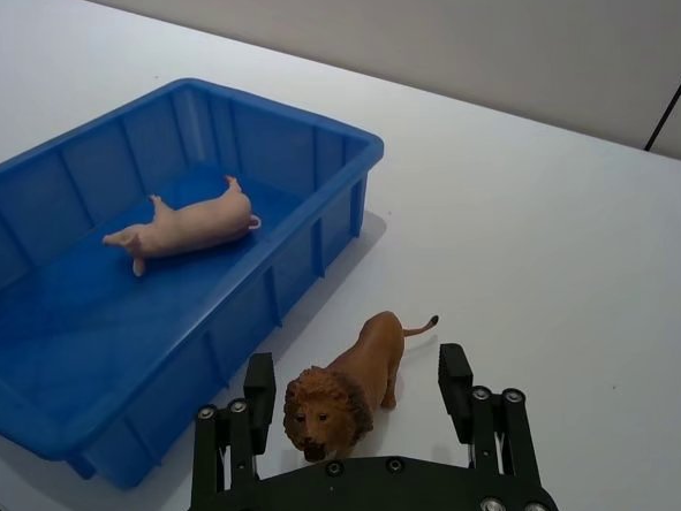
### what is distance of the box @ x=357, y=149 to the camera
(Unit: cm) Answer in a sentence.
The depth is 29.0 cm.

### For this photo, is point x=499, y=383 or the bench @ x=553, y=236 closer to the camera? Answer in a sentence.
Point x=499, y=383 is nearer the lens.

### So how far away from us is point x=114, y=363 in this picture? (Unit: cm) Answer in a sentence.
That's 24.5 cm.

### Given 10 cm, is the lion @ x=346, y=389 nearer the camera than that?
No.

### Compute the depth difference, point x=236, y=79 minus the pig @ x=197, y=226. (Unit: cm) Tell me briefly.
Just about 21.3 cm.

